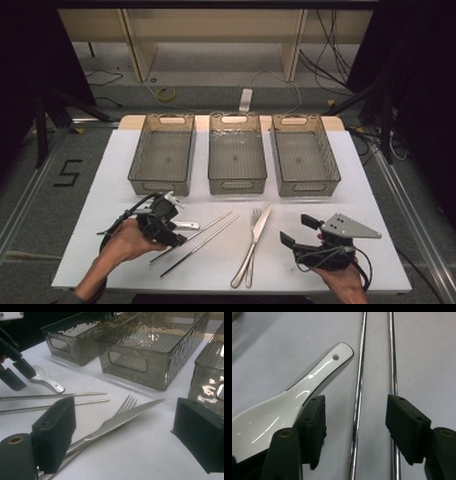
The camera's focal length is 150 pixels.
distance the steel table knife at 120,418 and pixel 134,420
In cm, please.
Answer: 2.9 cm
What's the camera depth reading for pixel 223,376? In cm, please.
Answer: 18.2 cm
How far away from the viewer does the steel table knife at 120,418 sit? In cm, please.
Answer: 22.0 cm
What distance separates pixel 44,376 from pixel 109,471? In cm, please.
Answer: 26.6 cm
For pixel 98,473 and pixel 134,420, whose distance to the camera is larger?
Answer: pixel 134,420
